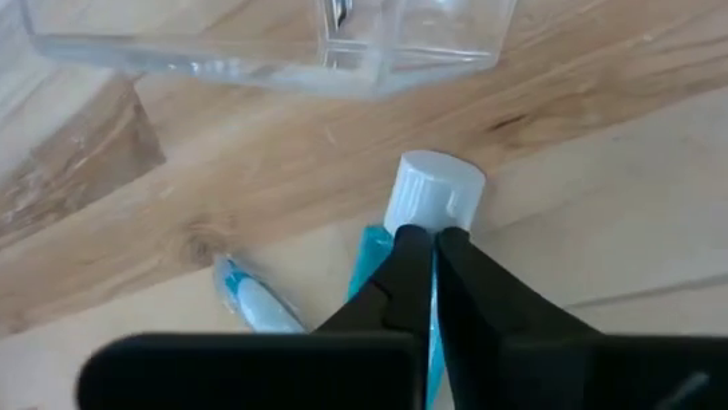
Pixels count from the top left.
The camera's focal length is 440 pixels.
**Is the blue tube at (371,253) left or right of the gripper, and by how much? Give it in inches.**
left by 0.6

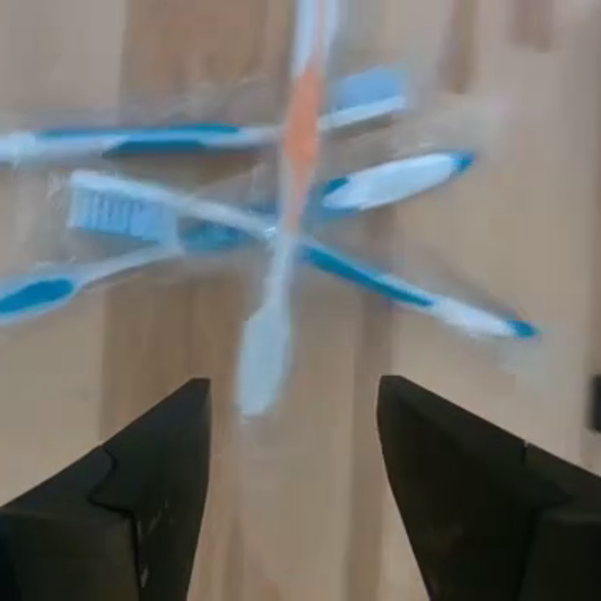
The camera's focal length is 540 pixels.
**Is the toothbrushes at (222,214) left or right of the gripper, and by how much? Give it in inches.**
left by 0.8

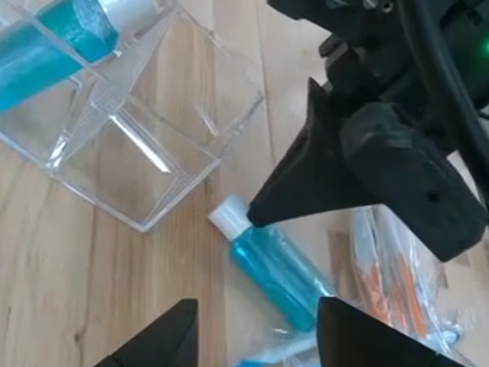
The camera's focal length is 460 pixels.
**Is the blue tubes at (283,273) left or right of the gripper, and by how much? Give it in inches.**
right by 1.0

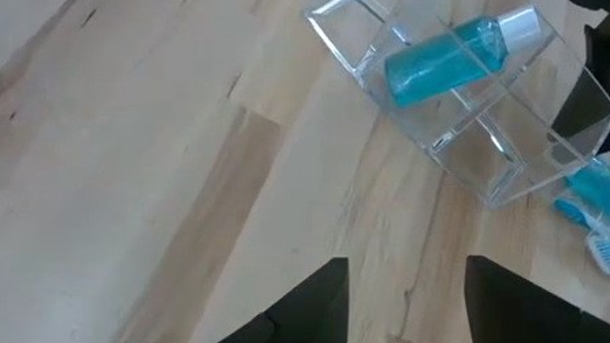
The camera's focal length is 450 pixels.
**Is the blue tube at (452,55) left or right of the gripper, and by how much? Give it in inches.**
right by 1.3

